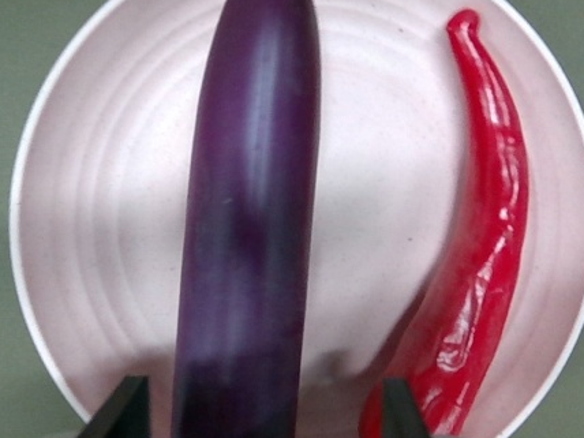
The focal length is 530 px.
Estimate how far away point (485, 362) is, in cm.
17.5
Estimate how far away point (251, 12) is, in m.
0.159
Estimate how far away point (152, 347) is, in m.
0.188
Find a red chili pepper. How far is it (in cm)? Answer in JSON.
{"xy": [445, 355], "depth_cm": 17.4}
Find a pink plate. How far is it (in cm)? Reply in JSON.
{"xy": [101, 161], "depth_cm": 18.3}
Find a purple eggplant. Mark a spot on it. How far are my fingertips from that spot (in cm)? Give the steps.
Where the fingertips would meet: at (265, 398), depth ≈ 16.4 cm
Purple eggplant: at (257, 131), depth ≈ 15.1 cm
Ahead = object depth - fingertip depth = 15.1 - 16.4 = -1.3 cm
Right of the fingertips ≈ -0.2 cm
Down from the fingertips ≈ -8.1 cm
Distance = √(ahead² + right² + down²) = √((-1.3)² + (-0.2)² + (-8.1)²) = 8.2 cm
